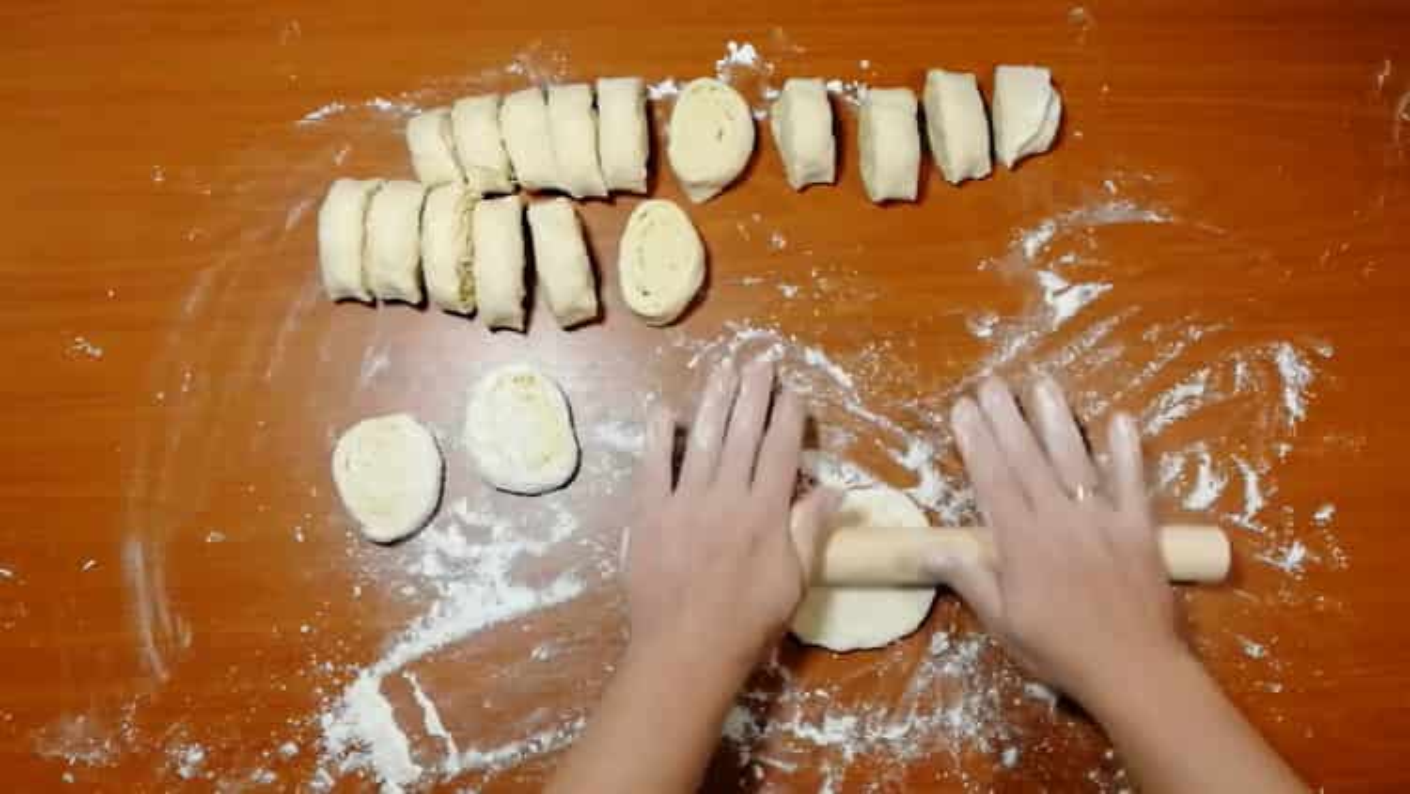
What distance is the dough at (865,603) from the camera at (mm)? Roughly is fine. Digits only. 866
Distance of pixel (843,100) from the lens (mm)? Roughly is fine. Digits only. 931
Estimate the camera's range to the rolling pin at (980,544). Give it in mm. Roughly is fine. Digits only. 839
